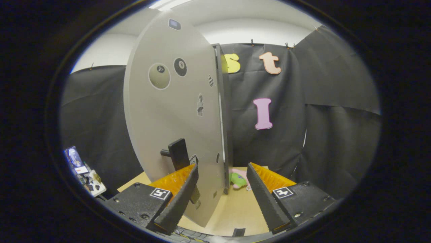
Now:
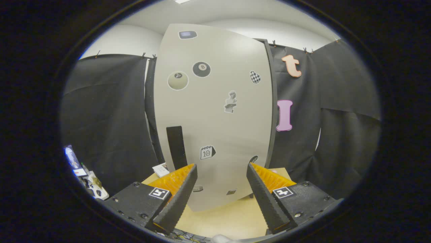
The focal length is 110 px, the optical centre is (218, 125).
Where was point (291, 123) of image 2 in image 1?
[271, 121]
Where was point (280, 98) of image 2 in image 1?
[257, 97]
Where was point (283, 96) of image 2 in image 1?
[260, 95]
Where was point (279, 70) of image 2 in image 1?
[257, 69]
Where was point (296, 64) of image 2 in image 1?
[275, 61]
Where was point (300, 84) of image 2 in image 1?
[279, 81]
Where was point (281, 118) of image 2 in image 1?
[259, 116]
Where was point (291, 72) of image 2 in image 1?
[269, 69]
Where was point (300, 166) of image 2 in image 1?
[288, 165]
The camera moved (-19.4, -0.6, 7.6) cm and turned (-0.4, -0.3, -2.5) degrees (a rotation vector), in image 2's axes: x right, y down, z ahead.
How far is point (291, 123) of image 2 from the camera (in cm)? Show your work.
Match in image 1: (271, 121)
Lens distortion: too large to triangulate
Estimated depth ≈ 95.3 cm
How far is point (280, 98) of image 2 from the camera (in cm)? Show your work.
Match in image 1: (257, 97)
Lens distortion: too large to triangulate
Estimated depth ≈ 91.7 cm
